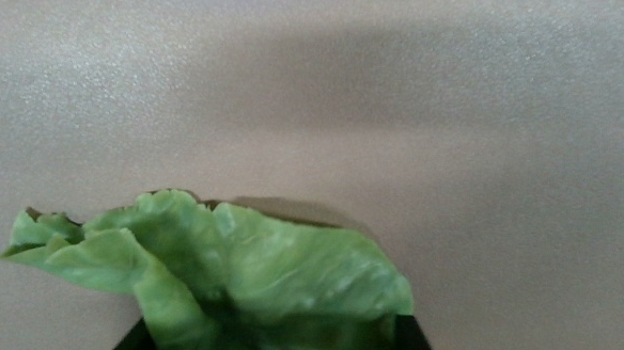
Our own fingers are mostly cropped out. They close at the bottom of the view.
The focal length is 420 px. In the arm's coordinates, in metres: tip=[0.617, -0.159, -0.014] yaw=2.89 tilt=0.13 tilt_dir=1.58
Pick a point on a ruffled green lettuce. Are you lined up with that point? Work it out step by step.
Ruffled green lettuce: pixel (268, 312)
Spot straight below the gripper: (280, 337)
Gap right in the picture ≈ -0.002 m
Gap up in the picture ≈ 0.026 m
Picture right, in the arm's axes = (cos(yaw), sin(yaw)) = (cos(2.89), sin(2.89)) = (-0.969, 0.249)
Picture up, in the arm's axes = (-sin(yaw), cos(yaw)) = (-0.249, -0.969)
Move = gap right · picture right + gap up · picture up = -0.002 · (-0.969, 0.249) + 0.026 · (-0.249, -0.969) = (-0.005, -0.026) m
Target = tip + move = (0.617, -0.159) + (-0.005, -0.026) = (0.612, -0.185) m
Length of the move = √((-0.005)² + (-0.026)²) = 0.026 m
Lined up (within 0.02 m)? 0.026 ≥ 0.02, so no
